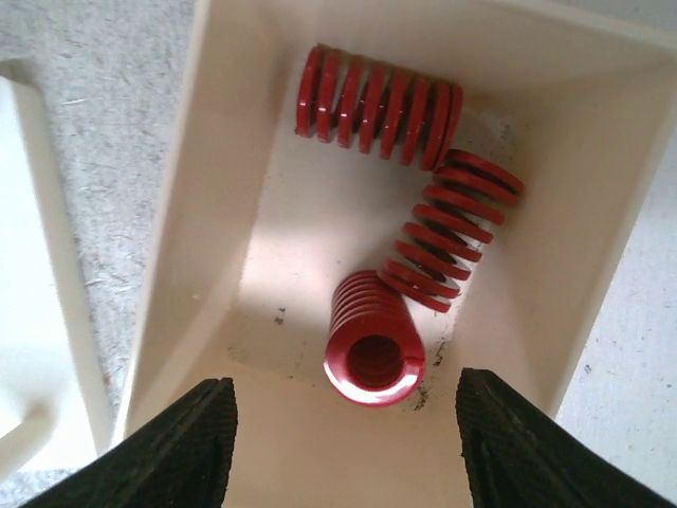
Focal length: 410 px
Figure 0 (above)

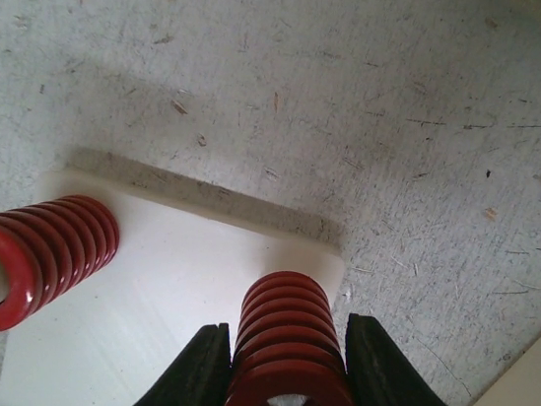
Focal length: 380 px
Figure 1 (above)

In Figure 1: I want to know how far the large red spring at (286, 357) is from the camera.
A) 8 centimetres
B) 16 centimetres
A)

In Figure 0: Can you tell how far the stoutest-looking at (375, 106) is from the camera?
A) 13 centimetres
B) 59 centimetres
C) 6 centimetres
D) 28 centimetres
A)

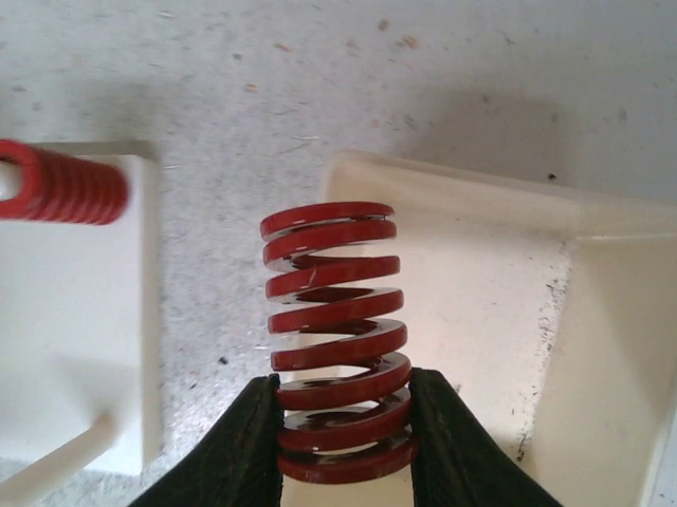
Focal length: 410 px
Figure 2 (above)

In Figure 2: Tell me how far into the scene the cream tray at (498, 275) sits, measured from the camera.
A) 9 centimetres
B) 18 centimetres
B)

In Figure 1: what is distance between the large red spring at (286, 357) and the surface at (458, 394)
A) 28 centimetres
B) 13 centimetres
B)

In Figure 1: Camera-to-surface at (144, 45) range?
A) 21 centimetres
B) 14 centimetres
B)

